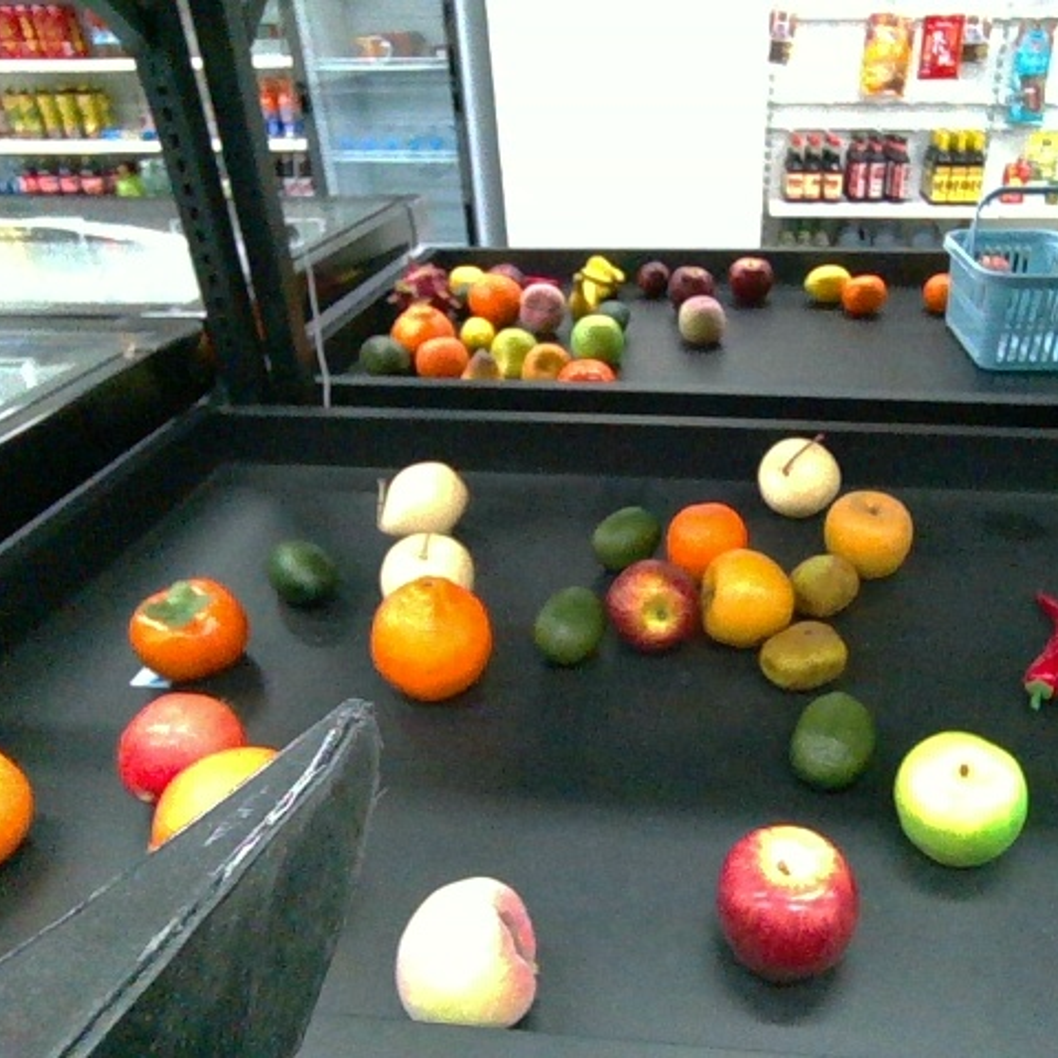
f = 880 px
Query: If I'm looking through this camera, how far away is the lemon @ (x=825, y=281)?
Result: 1672 mm
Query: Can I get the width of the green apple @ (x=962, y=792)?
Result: 83 mm
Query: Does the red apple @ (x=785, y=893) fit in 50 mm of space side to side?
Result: no
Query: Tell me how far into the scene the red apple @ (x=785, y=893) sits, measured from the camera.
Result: 488 mm
